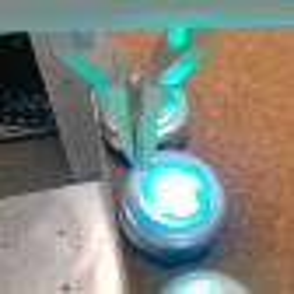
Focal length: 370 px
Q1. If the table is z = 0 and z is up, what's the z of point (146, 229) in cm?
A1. 3.8

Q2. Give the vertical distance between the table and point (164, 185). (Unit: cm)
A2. 4.5

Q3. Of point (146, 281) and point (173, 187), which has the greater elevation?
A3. point (173, 187)

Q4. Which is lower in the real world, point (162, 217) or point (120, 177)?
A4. point (120, 177)

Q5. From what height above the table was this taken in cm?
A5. 24.2

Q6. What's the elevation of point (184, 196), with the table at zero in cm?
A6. 4.4

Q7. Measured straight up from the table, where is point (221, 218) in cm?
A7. 3.4

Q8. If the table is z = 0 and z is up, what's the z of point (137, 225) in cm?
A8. 3.7

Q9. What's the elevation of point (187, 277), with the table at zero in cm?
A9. 3.2

